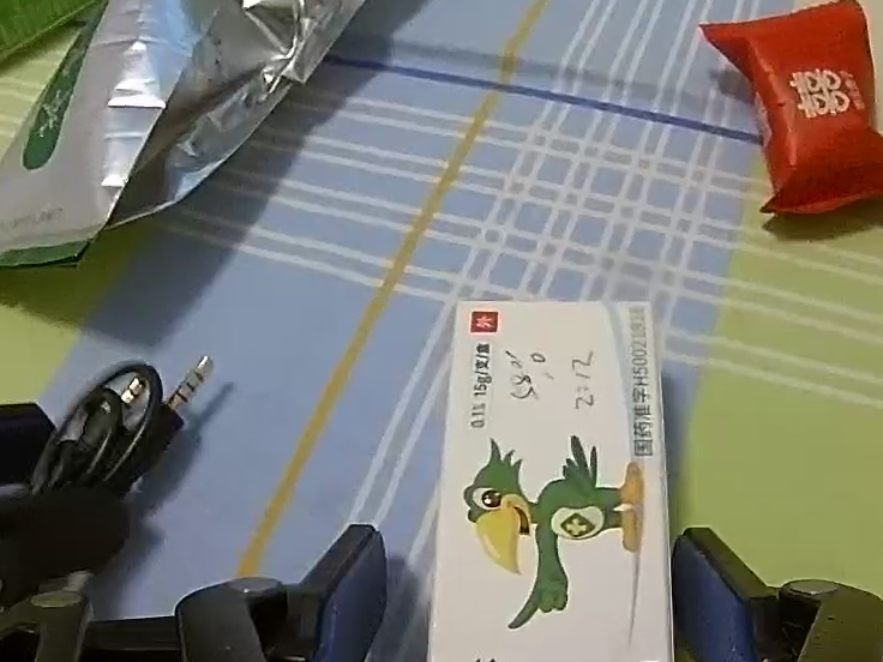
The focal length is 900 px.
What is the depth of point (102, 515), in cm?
16.1
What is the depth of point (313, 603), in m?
0.103
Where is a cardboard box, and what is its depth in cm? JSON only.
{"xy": [551, 625], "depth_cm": 12.4}
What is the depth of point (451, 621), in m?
0.125
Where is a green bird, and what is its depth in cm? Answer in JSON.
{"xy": [571, 511], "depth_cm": 13.4}
